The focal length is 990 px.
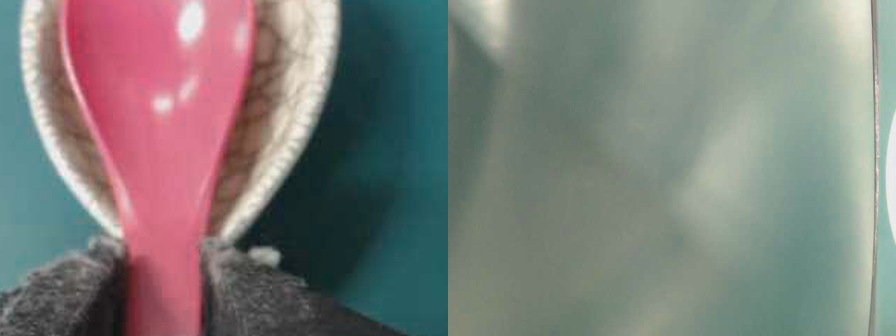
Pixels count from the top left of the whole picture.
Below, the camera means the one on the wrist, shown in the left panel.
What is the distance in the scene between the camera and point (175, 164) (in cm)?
18.1

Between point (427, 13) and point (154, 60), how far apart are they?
0.068 metres

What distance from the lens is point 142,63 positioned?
192mm

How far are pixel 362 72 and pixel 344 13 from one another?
1.6cm

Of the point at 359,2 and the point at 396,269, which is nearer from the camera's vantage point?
the point at 396,269

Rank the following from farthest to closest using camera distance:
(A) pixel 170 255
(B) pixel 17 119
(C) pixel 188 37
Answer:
(B) pixel 17 119 > (C) pixel 188 37 > (A) pixel 170 255

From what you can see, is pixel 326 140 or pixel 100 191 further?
pixel 326 140

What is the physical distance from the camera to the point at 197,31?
0.635 ft

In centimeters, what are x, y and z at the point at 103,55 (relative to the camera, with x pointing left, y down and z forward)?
(2.3, -2.2, 19.3)

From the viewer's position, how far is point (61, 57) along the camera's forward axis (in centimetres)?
20.3

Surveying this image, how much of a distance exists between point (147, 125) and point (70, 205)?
1.32 inches

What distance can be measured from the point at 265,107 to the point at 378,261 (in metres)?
0.038

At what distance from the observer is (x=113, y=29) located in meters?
0.195

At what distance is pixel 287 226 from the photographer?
0.665 ft

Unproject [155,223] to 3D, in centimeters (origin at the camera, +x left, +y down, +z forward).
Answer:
(1.2, 1.0, 17.4)

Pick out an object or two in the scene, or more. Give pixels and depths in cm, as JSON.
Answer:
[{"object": "scoop", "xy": [157, 41], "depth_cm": 19.4}]

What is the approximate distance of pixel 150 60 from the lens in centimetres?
19.2

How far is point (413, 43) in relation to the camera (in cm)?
22.1
